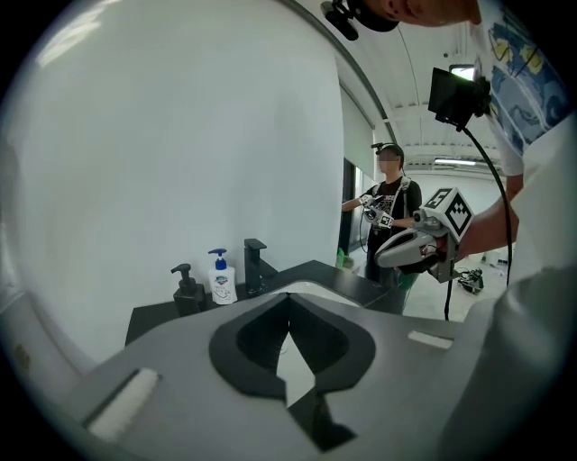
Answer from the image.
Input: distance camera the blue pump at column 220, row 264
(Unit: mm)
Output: 344 millimeters.
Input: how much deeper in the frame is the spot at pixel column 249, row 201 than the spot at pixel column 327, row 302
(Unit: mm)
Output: 367 millimeters.
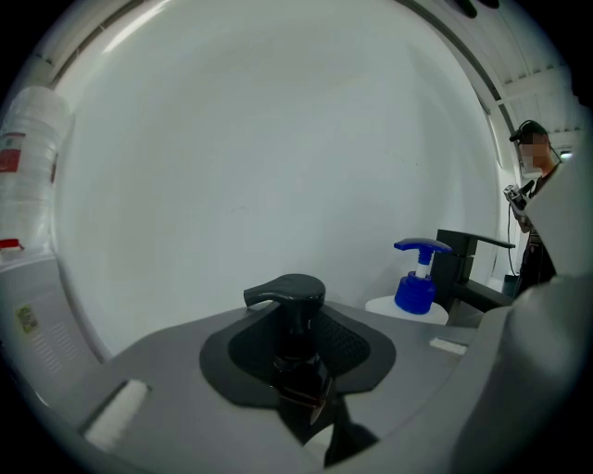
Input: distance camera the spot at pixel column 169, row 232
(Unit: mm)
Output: 125 millimeters.
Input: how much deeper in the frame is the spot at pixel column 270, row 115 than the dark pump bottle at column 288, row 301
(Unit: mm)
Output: 31 millimeters.
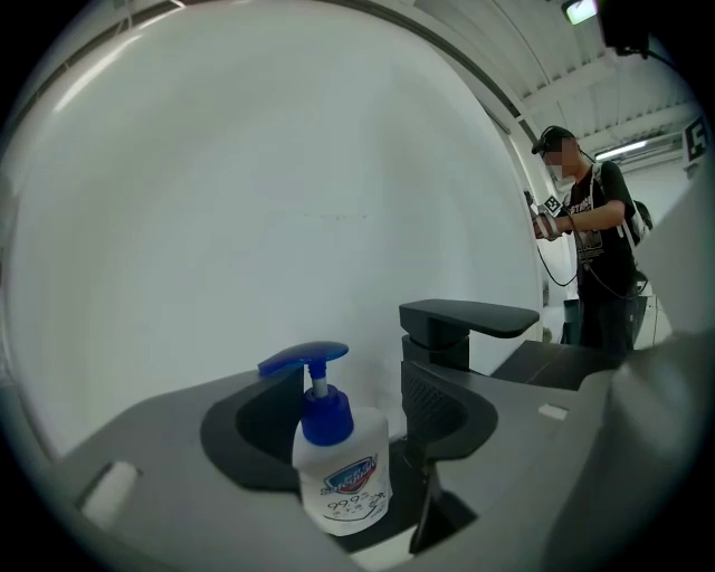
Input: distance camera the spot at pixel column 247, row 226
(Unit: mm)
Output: 130 millimeters.
